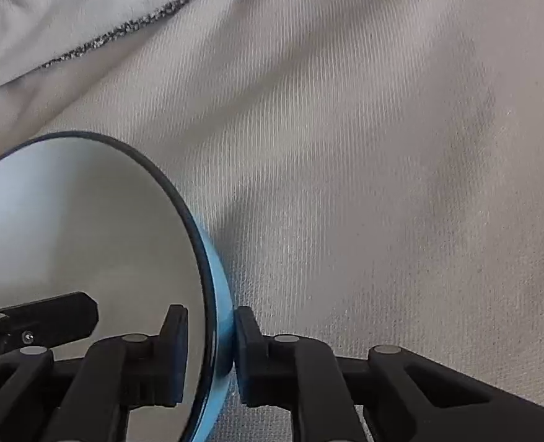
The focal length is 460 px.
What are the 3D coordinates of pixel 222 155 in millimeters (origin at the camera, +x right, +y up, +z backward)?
(-22, 30, -211)

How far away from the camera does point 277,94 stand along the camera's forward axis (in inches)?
8.49

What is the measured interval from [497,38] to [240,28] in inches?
5.46

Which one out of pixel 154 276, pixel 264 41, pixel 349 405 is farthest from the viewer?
pixel 264 41

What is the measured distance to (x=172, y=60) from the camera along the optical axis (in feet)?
0.79

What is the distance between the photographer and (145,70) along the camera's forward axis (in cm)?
24.2

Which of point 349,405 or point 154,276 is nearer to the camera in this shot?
point 349,405

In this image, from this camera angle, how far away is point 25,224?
0.536ft

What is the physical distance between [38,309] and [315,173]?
12.6 centimetres

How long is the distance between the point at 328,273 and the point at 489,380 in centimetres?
7.9

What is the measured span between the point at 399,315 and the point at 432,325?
0.01 meters

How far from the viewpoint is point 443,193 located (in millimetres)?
184

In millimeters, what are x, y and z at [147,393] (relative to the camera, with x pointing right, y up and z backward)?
(-26, -37, -91)

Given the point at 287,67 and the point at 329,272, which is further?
the point at 287,67

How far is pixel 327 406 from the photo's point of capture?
7.2 centimetres

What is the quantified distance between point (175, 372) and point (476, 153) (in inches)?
6.06

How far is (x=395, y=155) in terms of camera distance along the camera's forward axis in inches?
7.64

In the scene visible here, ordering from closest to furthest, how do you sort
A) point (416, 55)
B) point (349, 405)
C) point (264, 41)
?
point (349, 405)
point (416, 55)
point (264, 41)

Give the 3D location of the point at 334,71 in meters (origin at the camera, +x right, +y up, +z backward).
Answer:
(0.031, 0.071, -0.214)

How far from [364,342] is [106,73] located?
0.695 feet

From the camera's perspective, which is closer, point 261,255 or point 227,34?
point 261,255

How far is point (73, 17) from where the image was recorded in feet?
0.88

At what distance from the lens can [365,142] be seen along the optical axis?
0.20 meters
